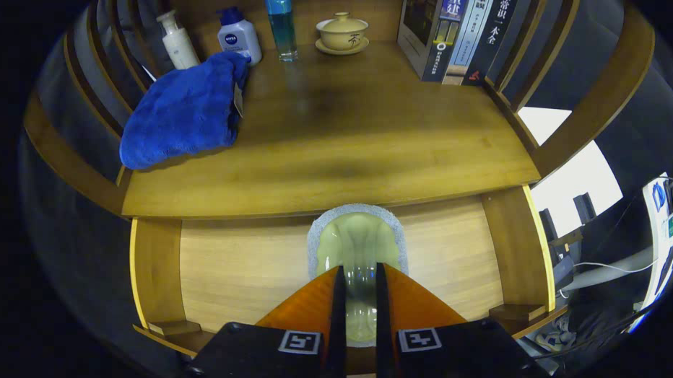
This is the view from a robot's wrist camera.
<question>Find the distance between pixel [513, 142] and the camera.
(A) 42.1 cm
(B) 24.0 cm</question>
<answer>B</answer>
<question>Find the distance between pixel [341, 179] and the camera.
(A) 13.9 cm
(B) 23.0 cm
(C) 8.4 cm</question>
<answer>B</answer>
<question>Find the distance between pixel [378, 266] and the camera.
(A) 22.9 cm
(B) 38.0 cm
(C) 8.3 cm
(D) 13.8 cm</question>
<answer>D</answer>
